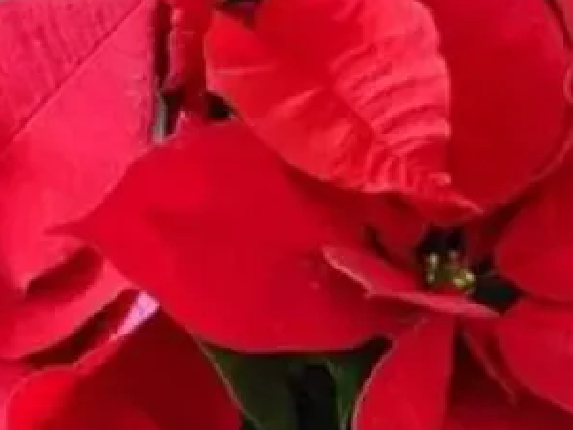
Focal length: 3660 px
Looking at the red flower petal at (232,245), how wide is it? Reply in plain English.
The real-world width of the red flower petal at (232,245) is close to 5.1cm.

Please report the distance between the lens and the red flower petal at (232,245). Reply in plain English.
From where the picture was taken, the red flower petal at (232,245) is about 101.1cm away.

